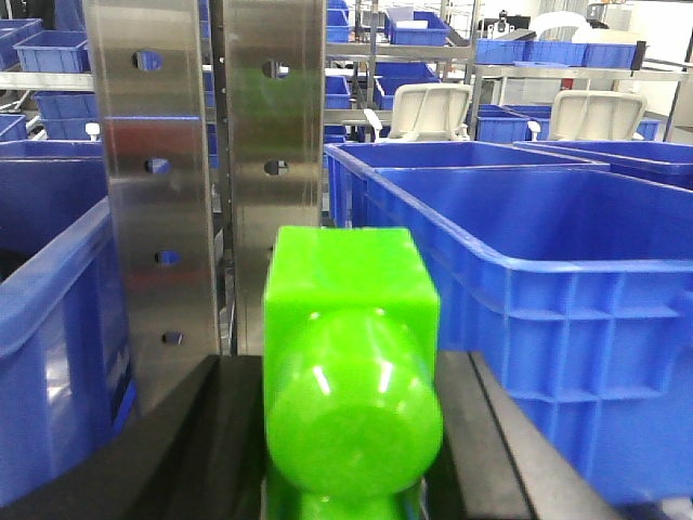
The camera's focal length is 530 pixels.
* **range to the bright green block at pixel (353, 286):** 0.090 m
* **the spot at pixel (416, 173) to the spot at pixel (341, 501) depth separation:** 0.569 m
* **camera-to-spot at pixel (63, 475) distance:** 0.071 m
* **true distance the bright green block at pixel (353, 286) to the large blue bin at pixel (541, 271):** 0.195 m
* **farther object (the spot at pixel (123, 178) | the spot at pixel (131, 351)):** The spot at pixel (131, 351)
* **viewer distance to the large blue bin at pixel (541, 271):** 0.259 m
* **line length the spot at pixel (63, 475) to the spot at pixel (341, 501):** 0.040 m
